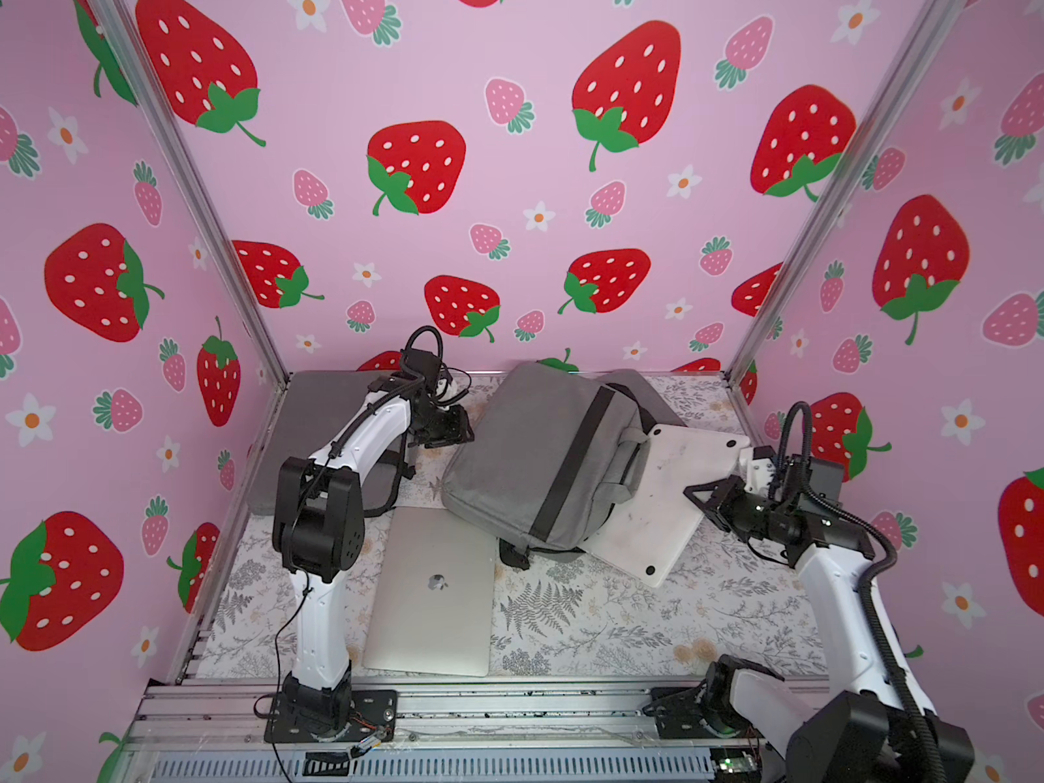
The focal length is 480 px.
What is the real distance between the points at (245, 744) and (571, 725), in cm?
50.4
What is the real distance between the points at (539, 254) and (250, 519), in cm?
82.3
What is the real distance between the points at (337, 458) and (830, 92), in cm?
98.5
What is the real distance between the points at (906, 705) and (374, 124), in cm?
101.9
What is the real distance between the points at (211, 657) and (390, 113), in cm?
98.5
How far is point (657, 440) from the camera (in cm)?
95.5
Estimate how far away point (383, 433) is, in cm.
64.7
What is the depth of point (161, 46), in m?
0.731
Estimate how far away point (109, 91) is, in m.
0.707
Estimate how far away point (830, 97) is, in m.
0.805
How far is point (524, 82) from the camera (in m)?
0.782
